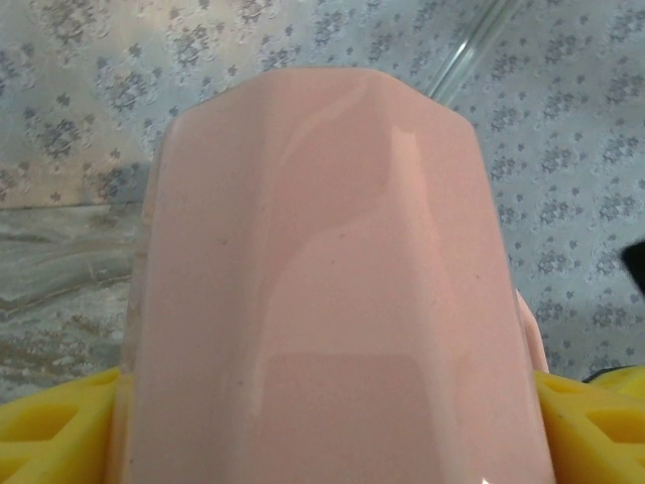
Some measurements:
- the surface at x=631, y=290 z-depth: 0.599m.
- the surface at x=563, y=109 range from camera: 0.633m.
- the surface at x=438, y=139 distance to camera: 0.070m.
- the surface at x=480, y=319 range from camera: 0.060m.
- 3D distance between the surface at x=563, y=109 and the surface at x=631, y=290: 0.303m.
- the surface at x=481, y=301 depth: 0.061m.
